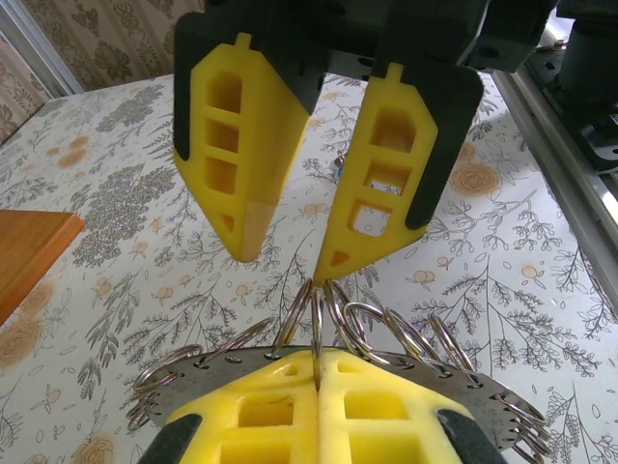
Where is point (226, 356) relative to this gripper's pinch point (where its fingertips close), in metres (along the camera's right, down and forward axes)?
(-0.025, 0.000, 0.009)

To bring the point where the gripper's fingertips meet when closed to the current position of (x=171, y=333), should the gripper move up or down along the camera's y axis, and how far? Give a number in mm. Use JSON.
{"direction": "down", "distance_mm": 40}

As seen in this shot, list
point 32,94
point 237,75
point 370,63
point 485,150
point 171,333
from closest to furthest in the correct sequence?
1. point 237,75
2. point 370,63
3. point 171,333
4. point 485,150
5. point 32,94

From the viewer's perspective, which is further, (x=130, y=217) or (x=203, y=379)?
(x=130, y=217)

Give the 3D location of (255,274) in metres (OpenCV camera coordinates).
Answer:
(-0.045, 0.033, 0.296)

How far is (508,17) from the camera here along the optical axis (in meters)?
0.098

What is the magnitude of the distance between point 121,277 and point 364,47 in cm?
29.3

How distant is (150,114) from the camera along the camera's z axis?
0.538 meters

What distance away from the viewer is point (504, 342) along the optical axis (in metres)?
0.219

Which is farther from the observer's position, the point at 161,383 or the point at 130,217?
the point at 130,217

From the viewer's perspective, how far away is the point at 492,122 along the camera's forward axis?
0.357 meters

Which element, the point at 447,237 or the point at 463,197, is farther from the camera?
the point at 463,197

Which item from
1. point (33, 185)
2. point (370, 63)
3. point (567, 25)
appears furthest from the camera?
point (33, 185)

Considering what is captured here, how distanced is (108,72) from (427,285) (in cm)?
71.7

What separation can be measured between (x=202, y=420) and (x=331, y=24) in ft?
0.353

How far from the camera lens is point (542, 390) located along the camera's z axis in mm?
198

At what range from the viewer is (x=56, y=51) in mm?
671

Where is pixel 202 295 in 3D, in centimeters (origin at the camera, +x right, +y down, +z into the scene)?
(-8.6, 4.9, 29.4)

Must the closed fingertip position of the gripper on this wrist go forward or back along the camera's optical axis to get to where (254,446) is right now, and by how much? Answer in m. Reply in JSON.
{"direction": "back", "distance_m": 0.034}

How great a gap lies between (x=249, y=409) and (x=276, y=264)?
0.226m

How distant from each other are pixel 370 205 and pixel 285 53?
5.0 centimetres

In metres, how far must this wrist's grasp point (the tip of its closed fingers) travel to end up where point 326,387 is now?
0.022

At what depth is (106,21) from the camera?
625 millimetres

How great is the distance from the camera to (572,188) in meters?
0.287

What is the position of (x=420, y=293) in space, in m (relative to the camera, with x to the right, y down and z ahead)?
(0.073, 0.041, 0.253)

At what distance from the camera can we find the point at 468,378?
0.101 meters

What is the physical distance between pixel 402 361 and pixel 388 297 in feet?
0.525
